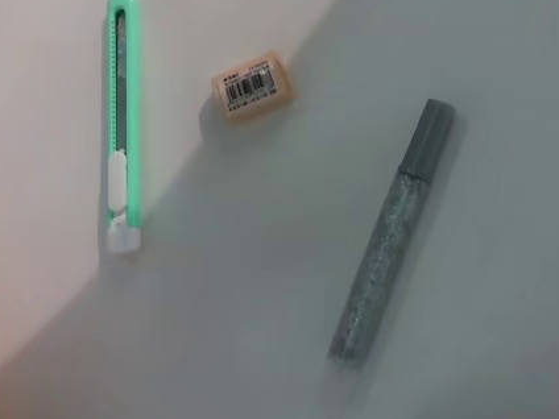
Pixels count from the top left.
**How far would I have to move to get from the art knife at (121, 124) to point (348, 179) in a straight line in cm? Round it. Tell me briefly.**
Best guess: 11 centimetres.

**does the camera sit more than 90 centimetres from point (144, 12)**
no

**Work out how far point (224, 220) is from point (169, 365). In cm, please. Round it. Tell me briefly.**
About 7 centimetres, straight-line.

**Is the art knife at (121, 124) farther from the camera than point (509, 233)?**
yes

